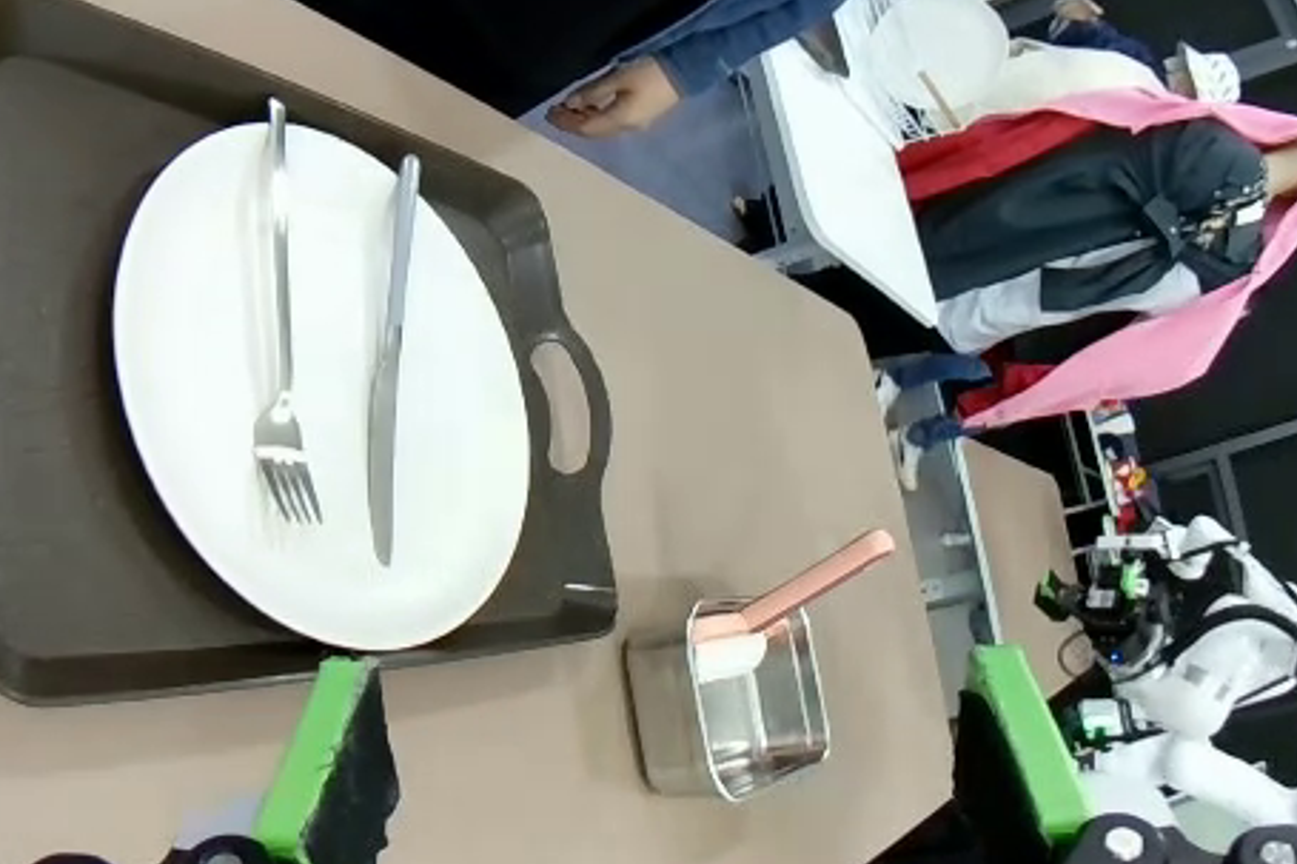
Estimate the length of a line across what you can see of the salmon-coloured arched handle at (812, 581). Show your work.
Real span ≈ 13.5 cm
Opposite edges: (697, 641), (893, 541)
Span in the image = √((893 - 697)² + (641 - 541)²) = 220 px
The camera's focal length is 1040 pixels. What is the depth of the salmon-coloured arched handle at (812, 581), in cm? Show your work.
Depth = focal length × real span / span in the image = 1040 × 13.5 / 220 = 63.8 cm
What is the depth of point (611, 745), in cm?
59.4
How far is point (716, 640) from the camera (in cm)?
63.7
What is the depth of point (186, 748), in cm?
35.9
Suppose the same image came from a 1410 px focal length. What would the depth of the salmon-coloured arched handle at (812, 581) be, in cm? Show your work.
Depth = focal length × real span / span in the image = 1410 × 13.5 / 220 = 86.5 cm
